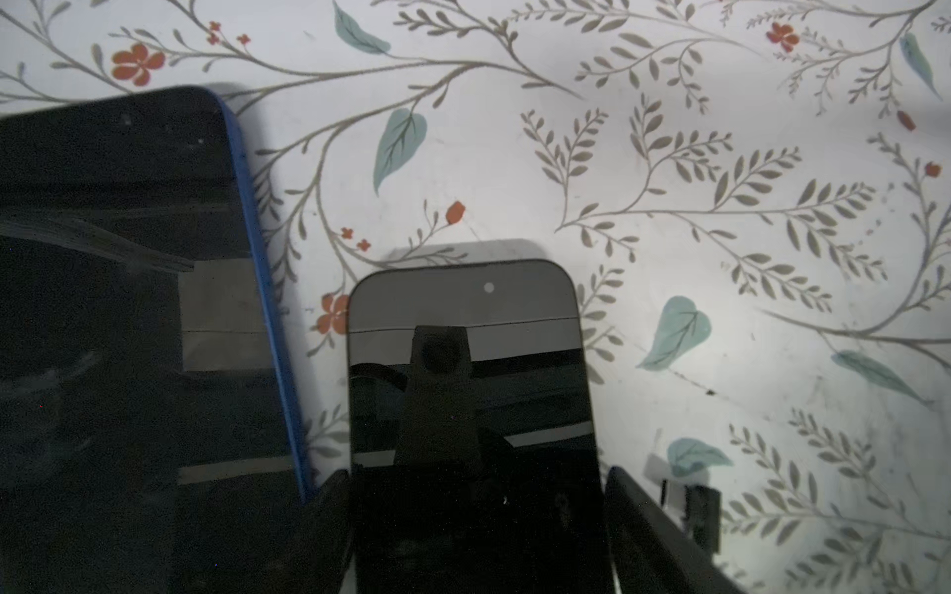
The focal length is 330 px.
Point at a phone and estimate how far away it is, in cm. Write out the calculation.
Position in the image: (477, 496)
Edge pixels: (351, 442), (593, 424)
Span in the image = sqrt((593 - 351)^2 + (442 - 424)^2) = 243 px
Real span ≈ 6.9 cm
Distance = focal length * real span / span in the image = 330 * 6.9 / 243 = 9.4 cm
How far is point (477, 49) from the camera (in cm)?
13.0
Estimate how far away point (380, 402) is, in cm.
9.4
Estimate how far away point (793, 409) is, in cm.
11.8
